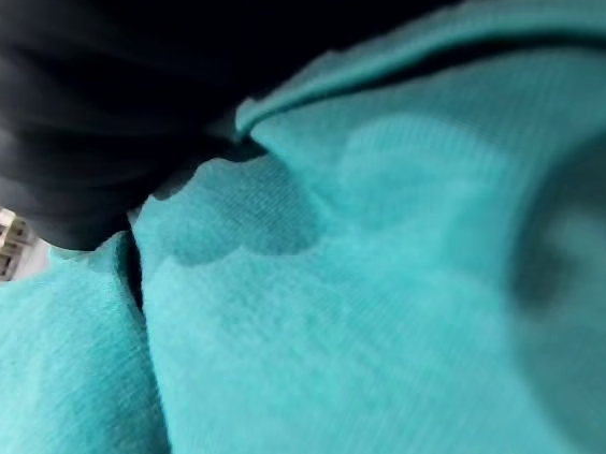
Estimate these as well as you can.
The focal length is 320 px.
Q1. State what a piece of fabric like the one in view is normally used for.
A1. Fabric like this is normally used for making clothes or for covering or wiping things.

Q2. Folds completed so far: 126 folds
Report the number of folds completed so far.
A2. 126 folds have been completed so far.

Q3. How far is the point at (357, 304) from where the picture was taken? Use a full sentence.
A3. The camera is separated from the point at (357, 304) by 5.9 centimetres.

Q4. What is the distance between the camera and pixel (565, 341)? Use a full sentence.
A4. Along the camera's viewing axis, pixel (565, 341) is 5.4 centimetres out.

Q5. What's the distance to pixel (120, 277) from the camera position? Use a full sentence.
A5. The camera's distance to pixel (120, 277) comes out to 6.7 centimetres.

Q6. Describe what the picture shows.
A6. A close-up of teal fabric with folds and shadows fills most of the view, with a dark, blurry object across the upper left.

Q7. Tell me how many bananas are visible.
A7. There are zero bananas visible.

